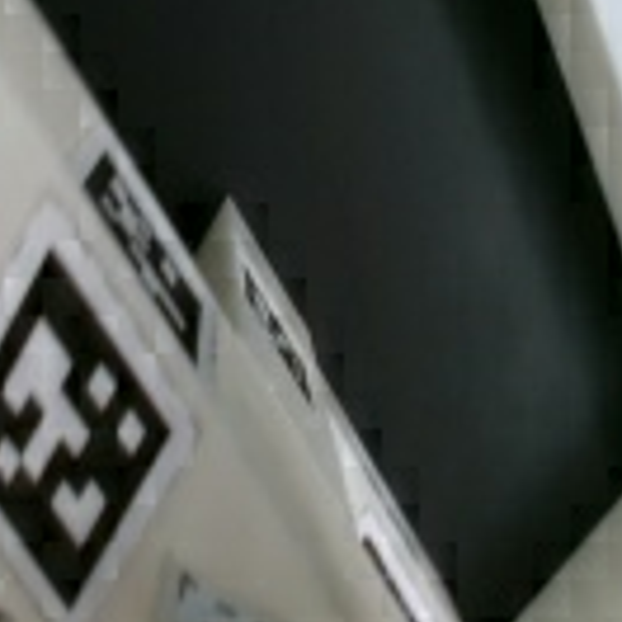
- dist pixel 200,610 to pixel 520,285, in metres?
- Looks like 0.14 metres.
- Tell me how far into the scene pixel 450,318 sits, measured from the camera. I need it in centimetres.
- I'd say 20 centimetres.
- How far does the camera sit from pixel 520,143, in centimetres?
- 20 centimetres from the camera.
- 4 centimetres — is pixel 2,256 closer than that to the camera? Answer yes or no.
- No.
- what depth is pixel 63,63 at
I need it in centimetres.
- Its depth is about 12 centimetres.
